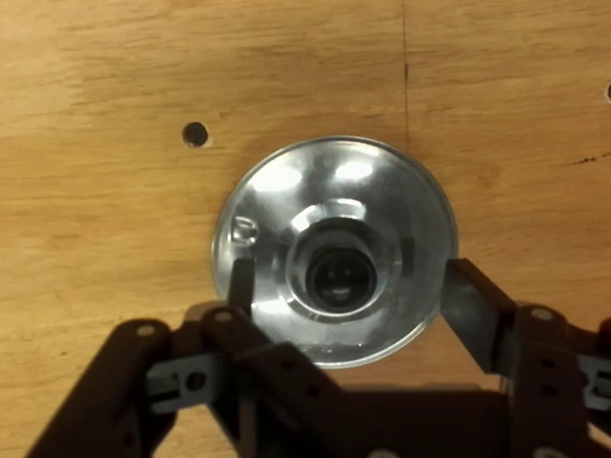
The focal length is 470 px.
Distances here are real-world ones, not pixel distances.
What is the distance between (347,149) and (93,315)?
12.3cm

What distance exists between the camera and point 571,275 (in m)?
0.203

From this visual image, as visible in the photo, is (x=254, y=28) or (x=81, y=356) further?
(x=81, y=356)

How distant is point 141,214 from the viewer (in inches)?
7.05

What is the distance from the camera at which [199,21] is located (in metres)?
0.163

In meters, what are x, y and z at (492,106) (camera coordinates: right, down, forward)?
(0.070, -0.046, 0.181)

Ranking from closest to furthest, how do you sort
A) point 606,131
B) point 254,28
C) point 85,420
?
point 85,420
point 254,28
point 606,131

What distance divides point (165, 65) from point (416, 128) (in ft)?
0.314

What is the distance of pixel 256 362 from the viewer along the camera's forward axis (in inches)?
3.66

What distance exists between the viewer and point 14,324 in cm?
18.6

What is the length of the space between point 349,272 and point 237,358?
0.247ft

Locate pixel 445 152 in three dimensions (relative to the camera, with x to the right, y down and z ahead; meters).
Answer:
(0.053, -0.029, 0.184)

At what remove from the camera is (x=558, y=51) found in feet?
0.582

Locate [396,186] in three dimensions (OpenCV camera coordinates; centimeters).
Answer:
(3.3, -1.5, 17.3)

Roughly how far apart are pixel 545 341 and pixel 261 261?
0.098 metres

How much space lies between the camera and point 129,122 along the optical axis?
0.170 metres

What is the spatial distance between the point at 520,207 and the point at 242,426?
145 millimetres

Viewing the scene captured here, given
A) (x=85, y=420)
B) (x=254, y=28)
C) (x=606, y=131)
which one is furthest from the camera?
(x=606, y=131)

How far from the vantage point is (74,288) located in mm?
185

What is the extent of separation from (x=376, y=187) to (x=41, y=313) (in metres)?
0.145

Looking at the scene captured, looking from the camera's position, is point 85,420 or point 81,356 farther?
point 81,356

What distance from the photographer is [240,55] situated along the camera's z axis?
16.7 centimetres
